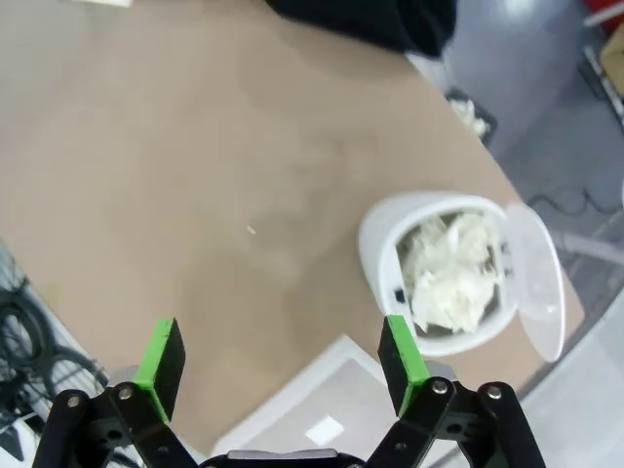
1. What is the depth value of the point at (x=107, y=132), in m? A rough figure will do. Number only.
0.39
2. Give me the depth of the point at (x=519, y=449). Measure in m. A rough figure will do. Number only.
0.07
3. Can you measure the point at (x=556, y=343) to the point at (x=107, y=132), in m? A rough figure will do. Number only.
0.51
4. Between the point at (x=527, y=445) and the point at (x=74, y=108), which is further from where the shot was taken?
point at (x=74, y=108)
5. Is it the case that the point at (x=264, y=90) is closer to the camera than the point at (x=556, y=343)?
no
